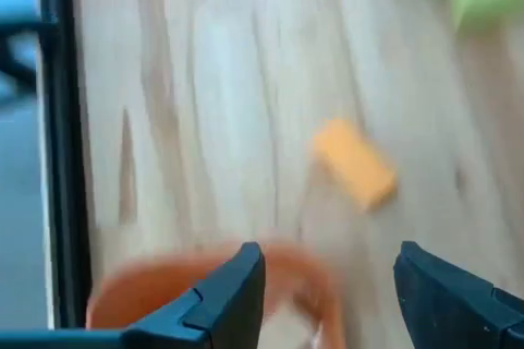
1. Drawing a vertical divider line midway between the orange block located at (354, 161) and the light green block located at (475, 15), which side of it is the light green block located at (475, 15) on, right or left? Return JSON.
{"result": "right"}
2. Which way should I push the light green block located at (475, 15) to get it closer to the orange block located at (354, 161): left or right, from the camera's view? Return JSON.
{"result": "left"}
3. After turning the picture upside down, would the orange block located at (354, 161) end up nearer the bottom edge than the light green block located at (475, 15)? Return JSON.
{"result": "no"}
